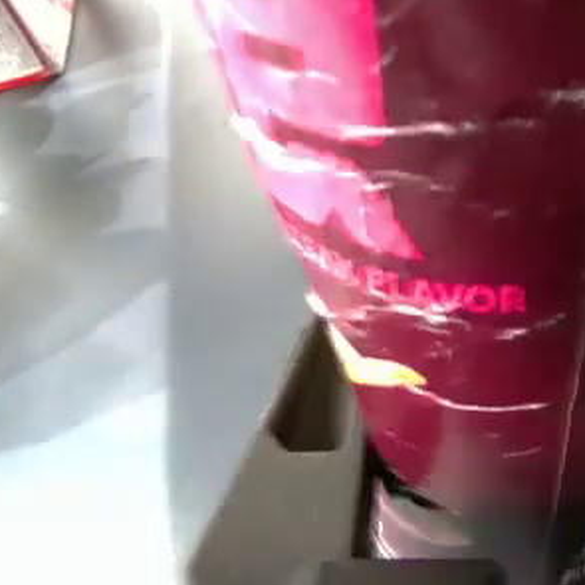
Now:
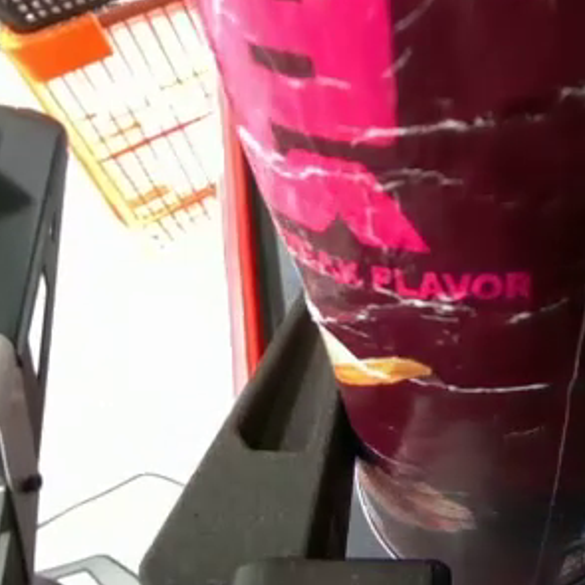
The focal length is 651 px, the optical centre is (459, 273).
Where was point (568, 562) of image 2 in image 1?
on the gripper
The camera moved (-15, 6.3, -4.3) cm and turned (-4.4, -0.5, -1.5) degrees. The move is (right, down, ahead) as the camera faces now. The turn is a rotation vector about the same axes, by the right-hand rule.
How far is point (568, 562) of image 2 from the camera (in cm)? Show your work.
Same point in image 1: it moves with the camera, so can't triangulate
Estimated depth: about 10.9 cm
